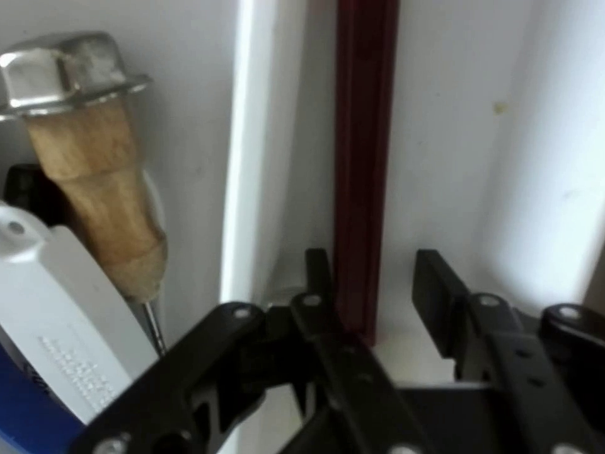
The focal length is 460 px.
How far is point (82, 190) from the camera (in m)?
0.133
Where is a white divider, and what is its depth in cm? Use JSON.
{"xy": [249, 151], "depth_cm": 11.7}
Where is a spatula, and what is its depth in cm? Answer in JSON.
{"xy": [362, 157], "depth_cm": 15.4}
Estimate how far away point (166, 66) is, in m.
0.150
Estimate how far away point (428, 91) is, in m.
0.152
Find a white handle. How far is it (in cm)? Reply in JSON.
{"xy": [48, 303], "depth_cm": 12.9}
